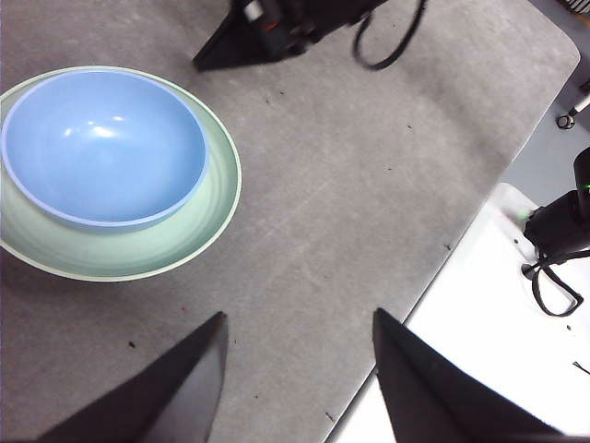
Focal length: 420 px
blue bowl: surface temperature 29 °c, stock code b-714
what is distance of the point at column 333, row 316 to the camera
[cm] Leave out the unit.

36.8

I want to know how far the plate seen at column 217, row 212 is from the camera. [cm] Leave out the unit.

32.8

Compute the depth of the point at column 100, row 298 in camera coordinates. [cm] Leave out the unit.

30.8

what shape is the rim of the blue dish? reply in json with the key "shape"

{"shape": "round"}

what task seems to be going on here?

handling or arranging dishes

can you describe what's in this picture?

a shiny blue bowl sits on a pale green plate on a grey surface, with dark gripper fingers at the bottom edge and other black equipment at the top and right.

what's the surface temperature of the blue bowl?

29 °c

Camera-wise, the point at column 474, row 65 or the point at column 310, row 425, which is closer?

point at column 310, row 425

